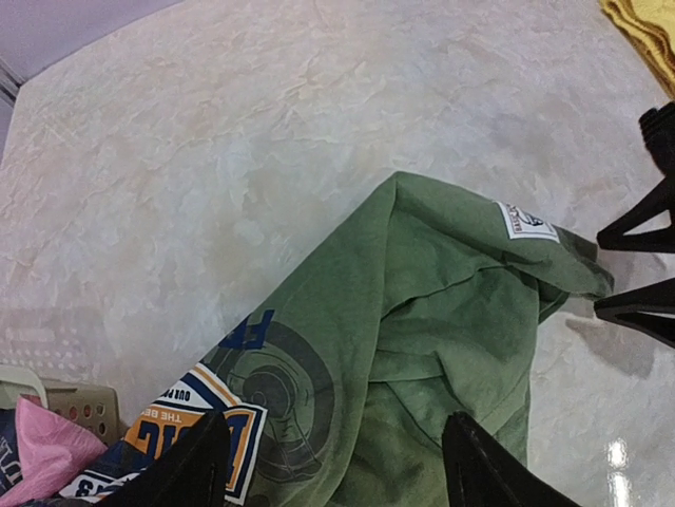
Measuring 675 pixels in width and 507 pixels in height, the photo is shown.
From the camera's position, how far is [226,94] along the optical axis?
29.4 cm

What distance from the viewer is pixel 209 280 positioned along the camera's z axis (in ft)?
0.812

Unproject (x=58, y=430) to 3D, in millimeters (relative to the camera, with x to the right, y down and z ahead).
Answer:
(-153, 100, 140)

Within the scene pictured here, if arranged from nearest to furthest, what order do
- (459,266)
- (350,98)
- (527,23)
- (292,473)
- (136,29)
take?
(292,473), (459,266), (350,98), (527,23), (136,29)

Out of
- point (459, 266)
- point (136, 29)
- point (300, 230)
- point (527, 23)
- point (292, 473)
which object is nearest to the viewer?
point (292, 473)

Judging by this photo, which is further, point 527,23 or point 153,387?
point 527,23

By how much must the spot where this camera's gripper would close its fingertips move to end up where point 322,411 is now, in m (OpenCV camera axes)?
(-0.008, 0.040, 0.096)

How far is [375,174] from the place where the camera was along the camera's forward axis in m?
0.262

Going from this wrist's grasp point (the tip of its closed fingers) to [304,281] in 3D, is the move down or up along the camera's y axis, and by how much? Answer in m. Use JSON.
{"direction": "up", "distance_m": 0.033}

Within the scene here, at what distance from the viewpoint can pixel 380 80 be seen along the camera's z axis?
28.8 centimetres

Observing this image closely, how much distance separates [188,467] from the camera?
0.065 metres

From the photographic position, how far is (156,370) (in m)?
0.231

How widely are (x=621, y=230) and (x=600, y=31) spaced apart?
31.2 cm

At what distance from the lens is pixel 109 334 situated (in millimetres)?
240

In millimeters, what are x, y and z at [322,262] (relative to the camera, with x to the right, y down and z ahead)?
(-8, 8, 214)

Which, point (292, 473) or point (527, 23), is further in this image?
point (527, 23)

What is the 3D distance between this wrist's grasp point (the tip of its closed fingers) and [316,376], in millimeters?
105

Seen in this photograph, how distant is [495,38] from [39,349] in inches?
20.91

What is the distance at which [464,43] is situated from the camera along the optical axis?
29.8cm

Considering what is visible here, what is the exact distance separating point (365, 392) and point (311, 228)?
0.389 ft

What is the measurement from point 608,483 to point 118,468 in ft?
1.119

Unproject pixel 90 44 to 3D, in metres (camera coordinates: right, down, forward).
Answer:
(-0.322, -0.267, 0.344)

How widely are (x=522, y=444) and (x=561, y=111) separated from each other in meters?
0.284

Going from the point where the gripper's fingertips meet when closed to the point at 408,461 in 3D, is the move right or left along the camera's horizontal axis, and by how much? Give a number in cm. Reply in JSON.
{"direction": "right", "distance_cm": 4.4}

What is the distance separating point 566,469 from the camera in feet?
0.629

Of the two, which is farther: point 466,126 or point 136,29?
point 136,29

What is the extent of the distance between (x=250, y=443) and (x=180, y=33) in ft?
1.311
